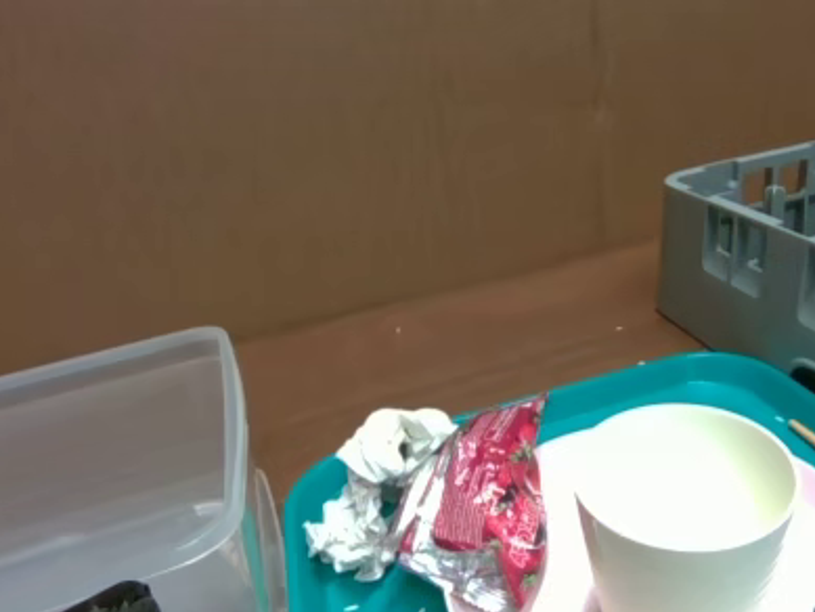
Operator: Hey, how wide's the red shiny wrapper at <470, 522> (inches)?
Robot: 2.6in
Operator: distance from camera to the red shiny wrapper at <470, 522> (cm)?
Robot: 29.6cm
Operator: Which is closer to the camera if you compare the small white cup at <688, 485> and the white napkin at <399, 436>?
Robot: the small white cup
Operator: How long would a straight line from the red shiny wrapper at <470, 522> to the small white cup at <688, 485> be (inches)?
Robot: 3.7in
